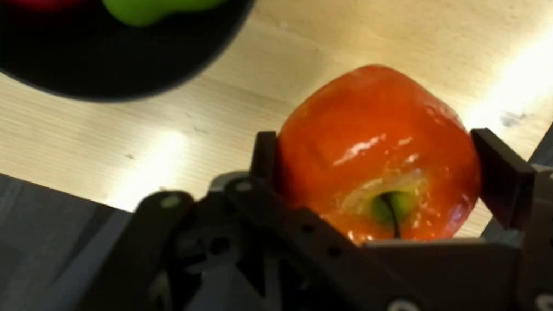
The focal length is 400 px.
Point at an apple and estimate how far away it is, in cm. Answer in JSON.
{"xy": [370, 126], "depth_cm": 13.3}
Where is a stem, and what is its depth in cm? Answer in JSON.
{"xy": [392, 213], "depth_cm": 14.0}
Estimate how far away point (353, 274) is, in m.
0.074
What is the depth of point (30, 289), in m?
1.366
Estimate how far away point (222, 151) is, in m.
0.279
